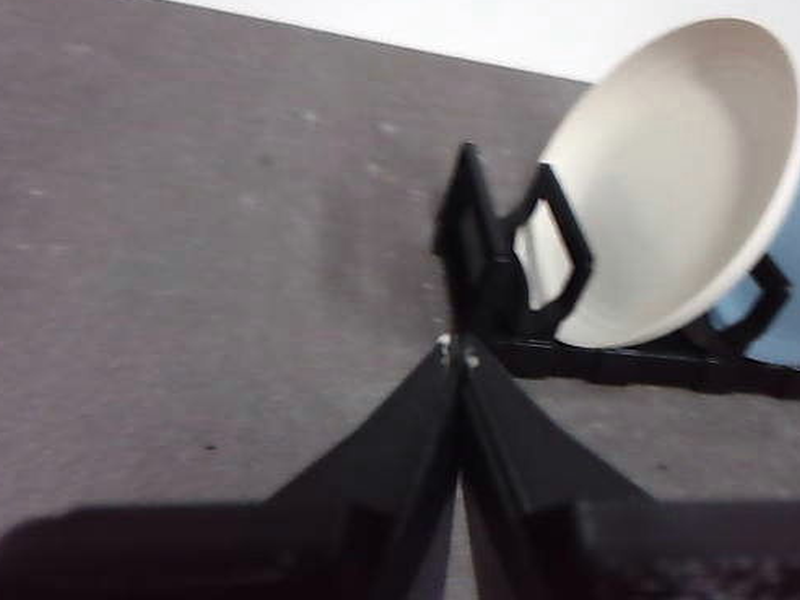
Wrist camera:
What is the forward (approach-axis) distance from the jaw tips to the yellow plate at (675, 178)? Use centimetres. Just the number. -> 29
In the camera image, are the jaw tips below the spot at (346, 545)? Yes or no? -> No.
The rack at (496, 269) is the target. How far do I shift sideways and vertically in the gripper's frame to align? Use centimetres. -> right: 2, down: 8
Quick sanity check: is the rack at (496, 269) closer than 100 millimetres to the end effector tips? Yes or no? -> No.
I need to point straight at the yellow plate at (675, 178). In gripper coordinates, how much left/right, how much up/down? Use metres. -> right: 0.13, down: 0.06
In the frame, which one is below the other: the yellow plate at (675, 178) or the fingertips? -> The fingertips.
